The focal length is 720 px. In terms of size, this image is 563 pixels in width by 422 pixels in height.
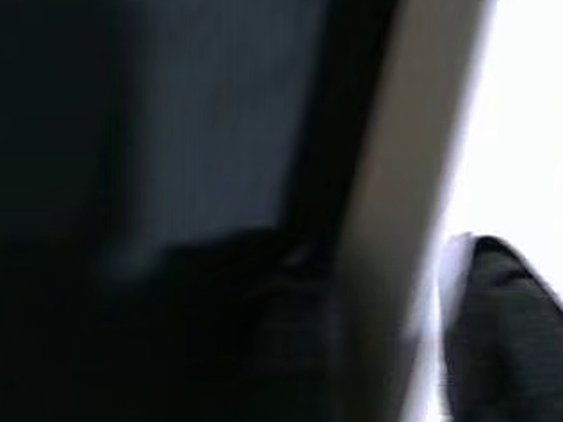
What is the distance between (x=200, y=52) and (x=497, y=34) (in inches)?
1.60

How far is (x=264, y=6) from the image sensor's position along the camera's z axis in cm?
10.3

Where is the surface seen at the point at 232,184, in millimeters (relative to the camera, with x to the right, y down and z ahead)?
(-7, -4, 103)

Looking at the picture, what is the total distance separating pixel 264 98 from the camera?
104 millimetres

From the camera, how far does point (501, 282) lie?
8.5 centimetres

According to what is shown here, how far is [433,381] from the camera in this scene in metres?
0.090

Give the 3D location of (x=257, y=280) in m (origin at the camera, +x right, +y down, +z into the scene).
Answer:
(-0.003, 0.010, 0.103)

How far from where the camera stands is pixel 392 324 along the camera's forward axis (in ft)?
0.295

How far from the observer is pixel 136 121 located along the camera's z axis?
0.324ft

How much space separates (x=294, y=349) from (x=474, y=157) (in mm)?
36

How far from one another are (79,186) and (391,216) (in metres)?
0.042

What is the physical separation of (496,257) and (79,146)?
0.056 meters

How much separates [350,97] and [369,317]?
0.111 feet

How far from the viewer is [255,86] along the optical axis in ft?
0.339

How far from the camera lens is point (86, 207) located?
0.097 m

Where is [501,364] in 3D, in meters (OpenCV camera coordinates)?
(0.023, 0.016, 0.074)

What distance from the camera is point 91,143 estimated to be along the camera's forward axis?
3.82 inches

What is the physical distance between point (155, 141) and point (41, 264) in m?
0.022
